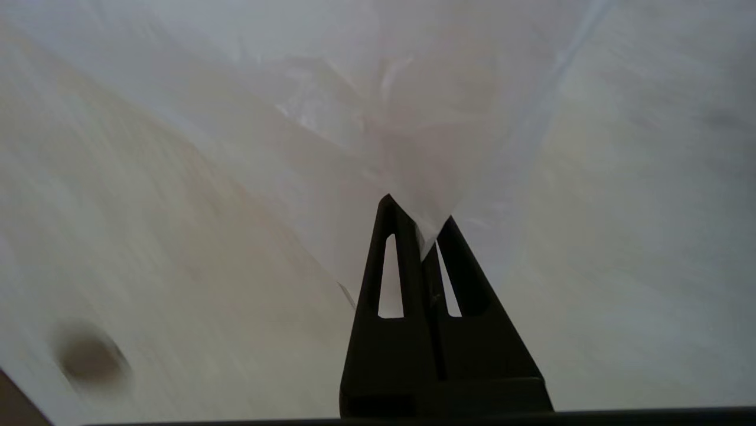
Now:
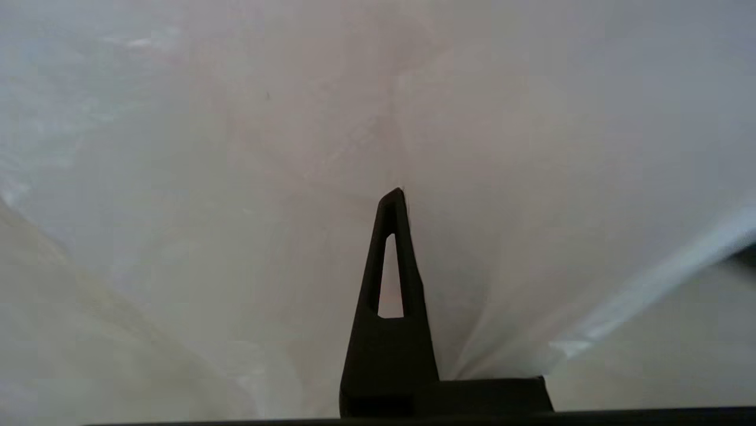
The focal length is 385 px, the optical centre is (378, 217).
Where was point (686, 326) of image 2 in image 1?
out of view
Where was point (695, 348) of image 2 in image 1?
out of view
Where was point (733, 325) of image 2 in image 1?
out of view
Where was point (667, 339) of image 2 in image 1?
out of view
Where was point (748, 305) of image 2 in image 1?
out of view
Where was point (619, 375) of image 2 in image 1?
out of view
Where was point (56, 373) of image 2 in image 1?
out of view
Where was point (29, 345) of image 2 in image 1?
out of view
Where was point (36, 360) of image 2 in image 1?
out of view
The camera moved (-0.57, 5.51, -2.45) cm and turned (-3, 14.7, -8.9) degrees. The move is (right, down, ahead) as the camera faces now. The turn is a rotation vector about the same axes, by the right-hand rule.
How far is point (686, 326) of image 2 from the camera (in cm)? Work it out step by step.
Match in image 1: out of view, so can't triangulate
Depth ≈ 42.6 cm
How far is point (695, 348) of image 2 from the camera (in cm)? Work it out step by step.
Match in image 1: out of view, so can't triangulate
Depth ≈ 44.2 cm
